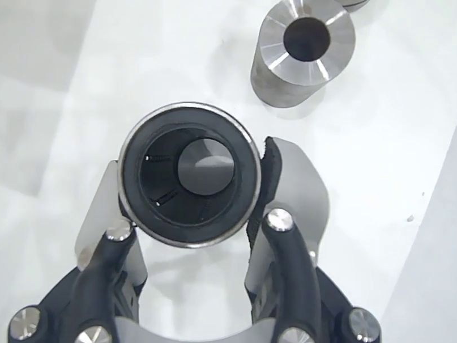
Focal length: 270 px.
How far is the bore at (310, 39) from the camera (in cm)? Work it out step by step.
Actual size ≈ 1.9 cm
Edge pixels: (283, 39), (330, 39)
Size in pixels = 330 − 283 = 47 px
Distance from the camera = focal length × actual size ÷ size in pixels = 270 × 1.9 ÷ 47 = 10.9 cm
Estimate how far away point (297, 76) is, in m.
0.106
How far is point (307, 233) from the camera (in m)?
0.089
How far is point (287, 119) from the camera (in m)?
0.155
